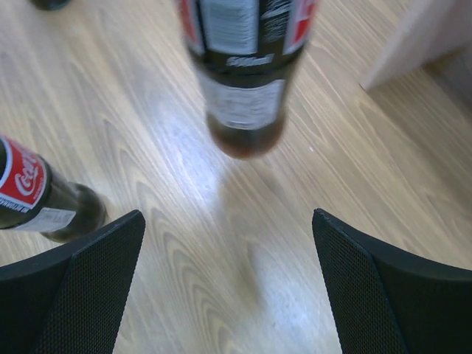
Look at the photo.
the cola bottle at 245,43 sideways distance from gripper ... Right 1 centimetre
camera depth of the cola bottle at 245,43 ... 12 centimetres
